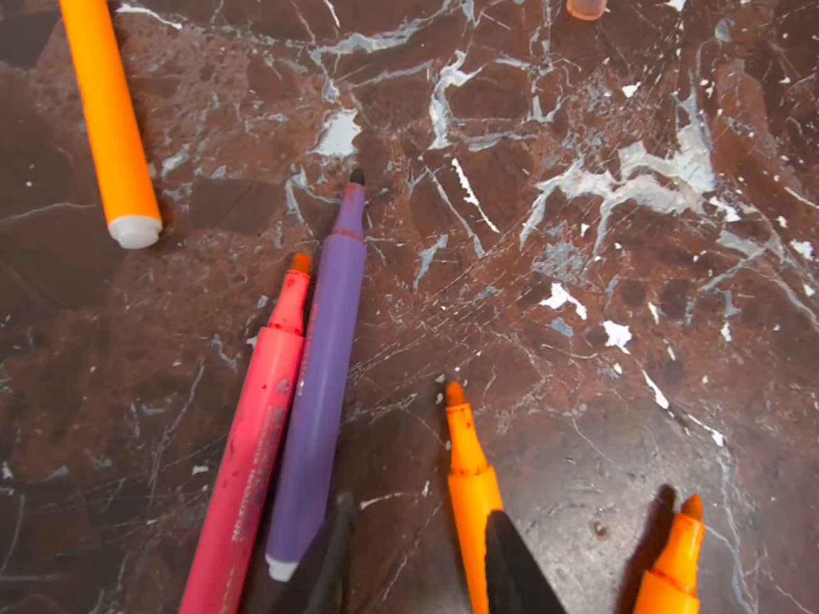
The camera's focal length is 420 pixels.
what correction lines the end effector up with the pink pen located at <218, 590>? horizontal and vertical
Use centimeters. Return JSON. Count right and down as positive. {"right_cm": -5.7, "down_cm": 3.8}
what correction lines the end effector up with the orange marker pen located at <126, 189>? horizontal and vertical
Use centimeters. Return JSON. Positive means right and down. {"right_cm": -9.6, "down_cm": -5.4}
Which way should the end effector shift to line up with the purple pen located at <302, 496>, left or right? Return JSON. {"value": "left"}
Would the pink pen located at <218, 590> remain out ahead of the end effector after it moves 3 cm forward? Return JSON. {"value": false}
